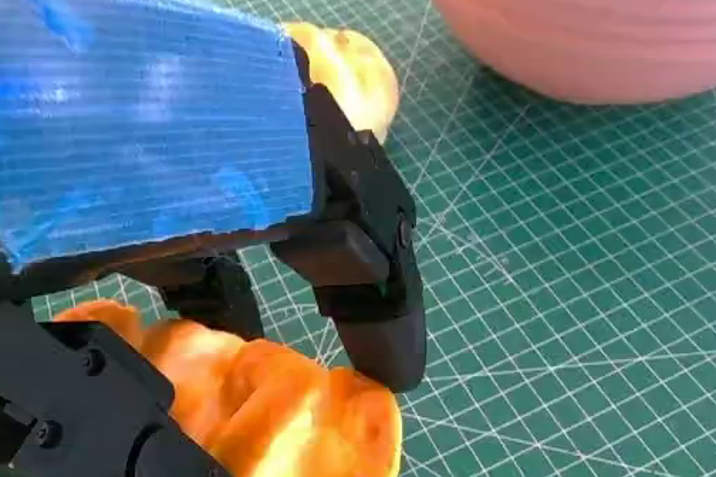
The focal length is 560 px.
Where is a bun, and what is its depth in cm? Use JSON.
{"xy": [351, 74], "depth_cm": 21.6}
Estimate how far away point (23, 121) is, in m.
0.053
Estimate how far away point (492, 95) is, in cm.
26.4
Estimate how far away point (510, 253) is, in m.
0.214
